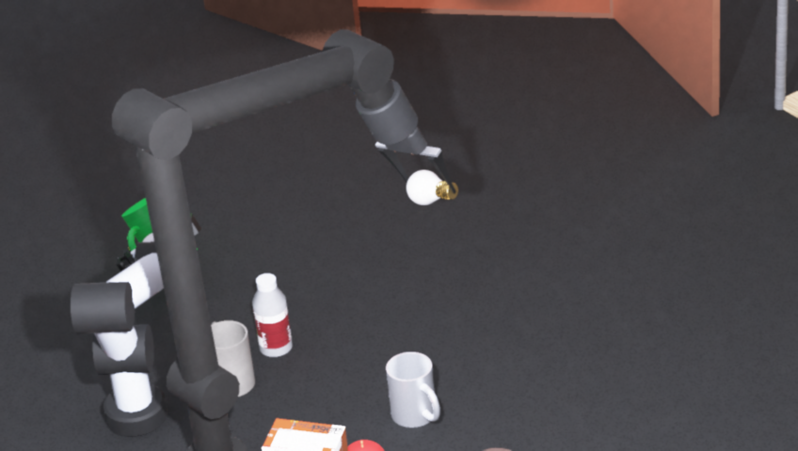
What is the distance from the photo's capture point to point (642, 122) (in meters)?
3.699

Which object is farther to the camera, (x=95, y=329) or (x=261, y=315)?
(x=261, y=315)

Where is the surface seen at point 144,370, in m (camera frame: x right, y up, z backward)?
(-0.373, -0.213, -3.048)

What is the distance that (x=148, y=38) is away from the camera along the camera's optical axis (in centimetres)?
409.2

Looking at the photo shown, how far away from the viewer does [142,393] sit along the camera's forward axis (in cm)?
309.1

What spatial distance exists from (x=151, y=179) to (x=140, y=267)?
1.124ft

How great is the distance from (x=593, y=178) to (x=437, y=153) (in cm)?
59.8

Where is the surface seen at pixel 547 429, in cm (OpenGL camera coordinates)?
(21.7, -30.0, -304.5)

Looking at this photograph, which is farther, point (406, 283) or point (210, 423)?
point (406, 283)

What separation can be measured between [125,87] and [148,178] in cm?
127.8

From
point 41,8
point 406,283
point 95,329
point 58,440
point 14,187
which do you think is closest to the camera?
point 95,329

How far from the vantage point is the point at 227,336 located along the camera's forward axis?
3.180 metres

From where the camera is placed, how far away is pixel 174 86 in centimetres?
393.3

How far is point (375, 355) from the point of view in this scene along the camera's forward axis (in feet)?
10.562

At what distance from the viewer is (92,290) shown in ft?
9.566

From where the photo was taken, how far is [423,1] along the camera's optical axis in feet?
13.458

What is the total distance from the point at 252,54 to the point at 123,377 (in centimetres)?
110.1
